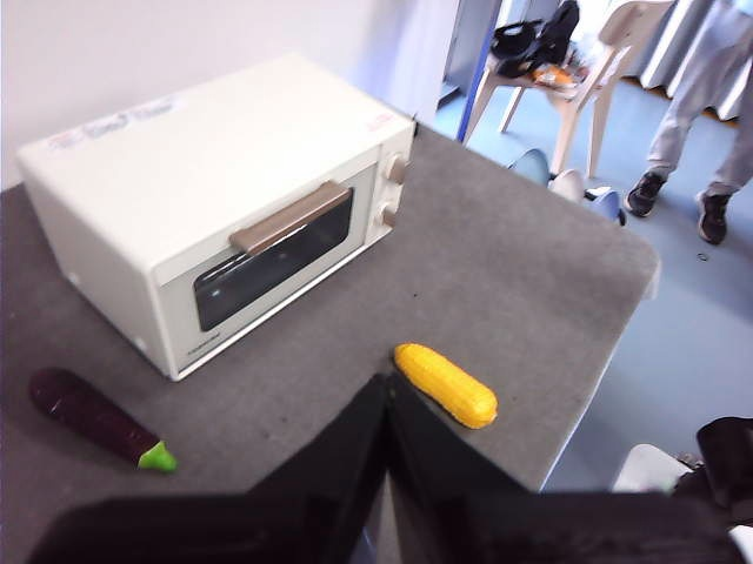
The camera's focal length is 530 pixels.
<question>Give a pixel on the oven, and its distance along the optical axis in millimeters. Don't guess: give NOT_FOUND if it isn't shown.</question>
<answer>(178, 175), 495 mm</answer>
